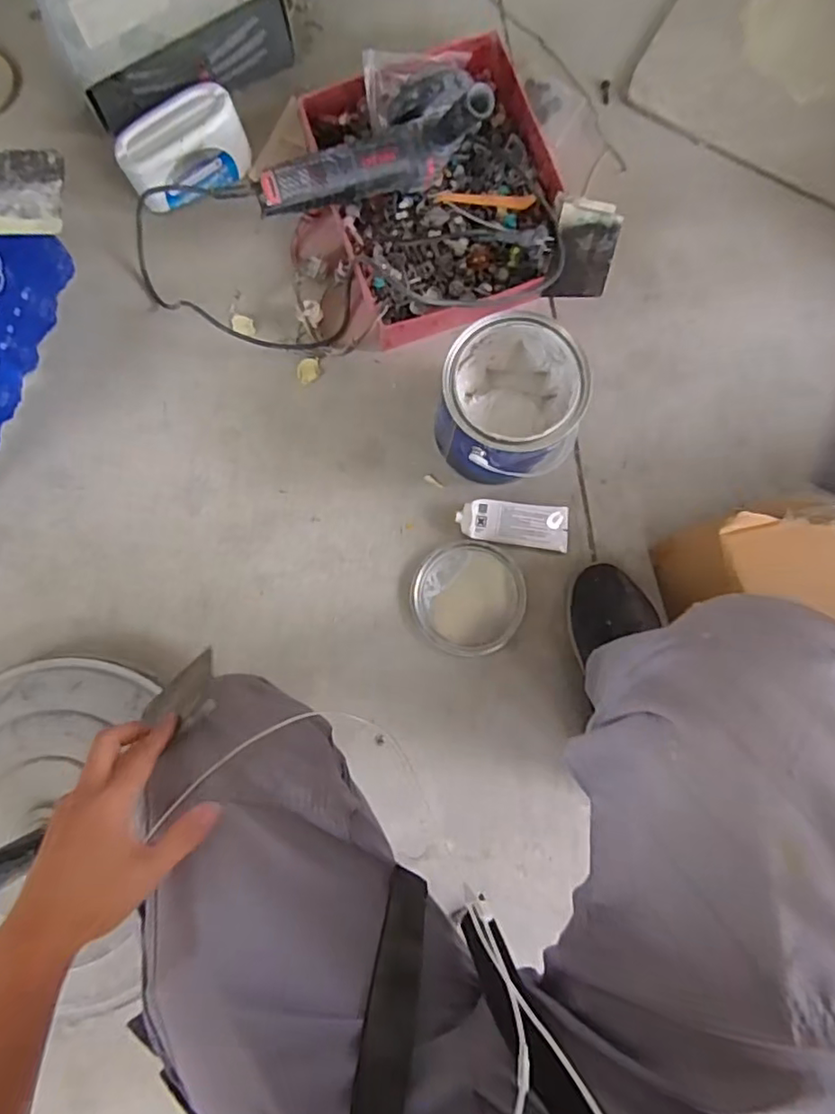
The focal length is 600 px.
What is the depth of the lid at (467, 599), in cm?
73.8
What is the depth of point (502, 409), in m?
0.61
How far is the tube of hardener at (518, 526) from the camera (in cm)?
73.8
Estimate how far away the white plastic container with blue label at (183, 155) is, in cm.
78.6
